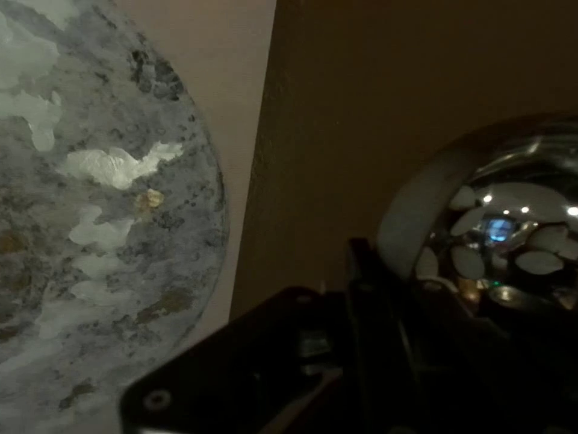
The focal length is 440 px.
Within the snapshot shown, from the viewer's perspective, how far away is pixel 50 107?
0.360 metres

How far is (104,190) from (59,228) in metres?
0.053

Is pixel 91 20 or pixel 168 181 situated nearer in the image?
pixel 91 20

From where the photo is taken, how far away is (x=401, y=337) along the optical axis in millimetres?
96

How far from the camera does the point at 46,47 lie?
34.1cm

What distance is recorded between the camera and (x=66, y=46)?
345 mm

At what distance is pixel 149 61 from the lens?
37.4 centimetres

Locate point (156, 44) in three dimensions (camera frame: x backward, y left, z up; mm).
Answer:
(-370, 111, 144)

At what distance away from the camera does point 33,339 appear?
17.47 inches

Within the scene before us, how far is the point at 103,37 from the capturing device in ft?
1.154

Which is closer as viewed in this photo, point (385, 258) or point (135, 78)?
point (385, 258)

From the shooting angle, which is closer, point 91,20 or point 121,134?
point 91,20

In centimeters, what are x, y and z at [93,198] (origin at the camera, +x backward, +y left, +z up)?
(-40.1, 17.8, 1.7)

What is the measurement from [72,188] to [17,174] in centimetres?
4.3

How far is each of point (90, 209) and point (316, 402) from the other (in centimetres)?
37.1

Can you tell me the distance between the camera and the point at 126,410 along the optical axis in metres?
0.079

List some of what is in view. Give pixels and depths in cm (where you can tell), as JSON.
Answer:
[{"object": "silver bowl", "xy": [557, 163]}, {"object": "painting", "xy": [109, 241], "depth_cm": 42.6}]

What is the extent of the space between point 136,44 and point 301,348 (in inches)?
12.86
